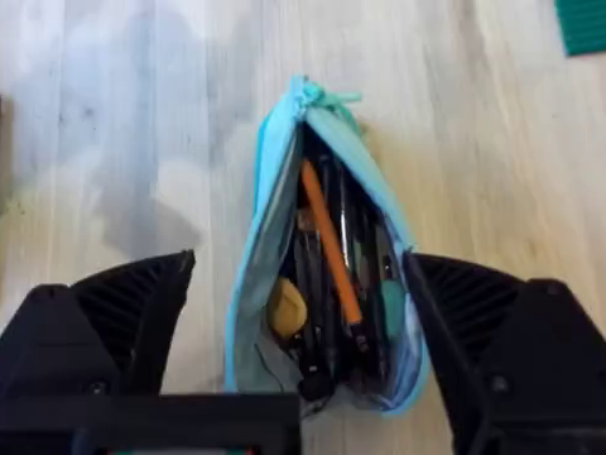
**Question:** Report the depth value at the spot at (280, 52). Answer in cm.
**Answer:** 38.7 centimetres.

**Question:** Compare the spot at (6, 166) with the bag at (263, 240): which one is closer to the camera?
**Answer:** The bag at (263, 240).

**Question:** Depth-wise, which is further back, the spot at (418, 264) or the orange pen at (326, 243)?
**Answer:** The orange pen at (326, 243).

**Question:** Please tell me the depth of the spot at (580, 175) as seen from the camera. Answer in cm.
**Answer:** 33.6 centimetres.

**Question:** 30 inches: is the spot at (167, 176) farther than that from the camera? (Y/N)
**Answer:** N.

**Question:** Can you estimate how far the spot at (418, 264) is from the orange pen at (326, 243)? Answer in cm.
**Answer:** 13.5 centimetres.

